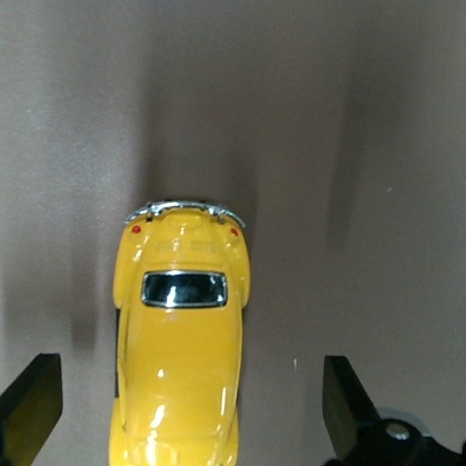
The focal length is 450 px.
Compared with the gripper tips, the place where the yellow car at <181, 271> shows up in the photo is higher.
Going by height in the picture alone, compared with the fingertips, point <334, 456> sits lower.
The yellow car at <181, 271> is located 4.9 centimetres from the end effector's fingertips.
